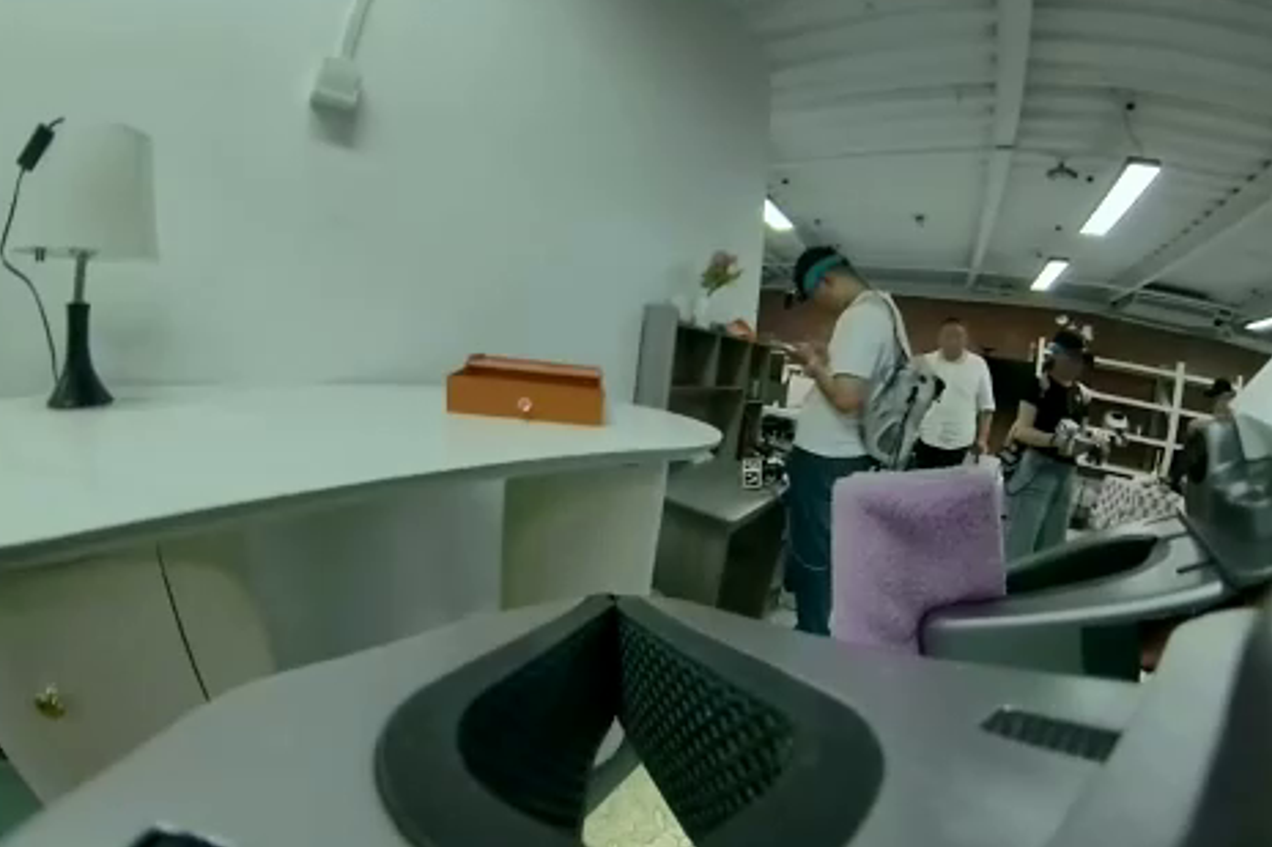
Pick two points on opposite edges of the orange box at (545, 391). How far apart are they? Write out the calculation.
Physical span ≈ 23.7 cm
Edges: (445, 381), (603, 397)
Span in the image = √((603 - 445)² + (397 - 381)²) = 159 px
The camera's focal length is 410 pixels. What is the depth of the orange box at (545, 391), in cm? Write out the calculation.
Depth = focal length · physical span / span in the image = 410 · 23.7 / 159 = 61.1 cm
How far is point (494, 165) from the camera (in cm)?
90.2
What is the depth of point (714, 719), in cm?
6.8
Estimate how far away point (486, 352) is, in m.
0.98
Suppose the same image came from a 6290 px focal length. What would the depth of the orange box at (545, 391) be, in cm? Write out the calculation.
Depth = focal length · physical span / span in the image = 6290 · 23.7 / 159 = 937.6 cm
